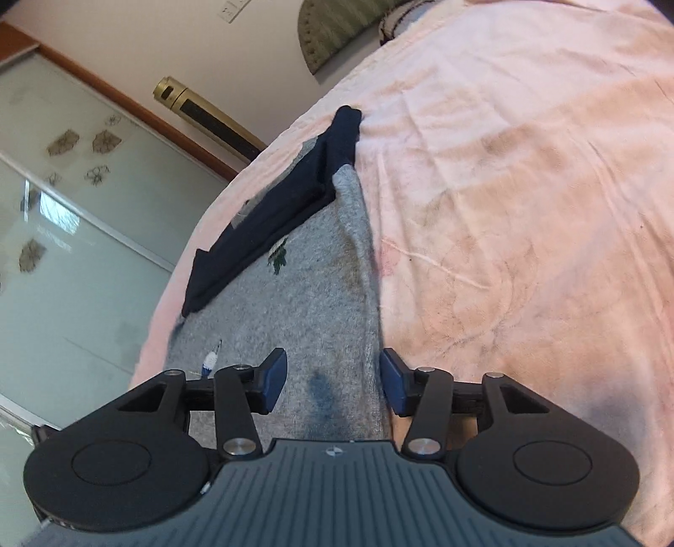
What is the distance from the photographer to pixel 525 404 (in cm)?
7.0

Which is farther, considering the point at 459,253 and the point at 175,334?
the point at 175,334

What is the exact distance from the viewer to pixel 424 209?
0.580 feet

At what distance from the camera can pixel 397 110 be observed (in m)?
0.28

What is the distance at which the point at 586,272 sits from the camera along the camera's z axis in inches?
3.54

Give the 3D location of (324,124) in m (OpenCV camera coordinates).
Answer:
(-0.017, -0.242, 0.437)

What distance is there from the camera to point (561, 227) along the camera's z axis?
105mm

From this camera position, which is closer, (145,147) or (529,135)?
(529,135)

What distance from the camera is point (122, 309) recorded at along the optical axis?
89.2 cm

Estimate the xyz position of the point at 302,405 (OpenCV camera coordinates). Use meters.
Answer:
(-0.019, 0.072, 0.173)

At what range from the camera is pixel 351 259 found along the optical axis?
21.2 centimetres

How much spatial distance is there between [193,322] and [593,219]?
0.46 metres

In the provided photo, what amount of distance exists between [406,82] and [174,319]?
55.4cm

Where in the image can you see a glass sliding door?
(63, 231)

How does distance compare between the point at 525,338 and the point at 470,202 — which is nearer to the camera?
the point at 525,338

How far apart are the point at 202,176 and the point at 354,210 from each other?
156.9 centimetres

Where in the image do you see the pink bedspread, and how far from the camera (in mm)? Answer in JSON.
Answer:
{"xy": [526, 210], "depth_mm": 123}

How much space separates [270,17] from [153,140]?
85.9cm

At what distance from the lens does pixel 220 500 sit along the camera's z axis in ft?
0.14
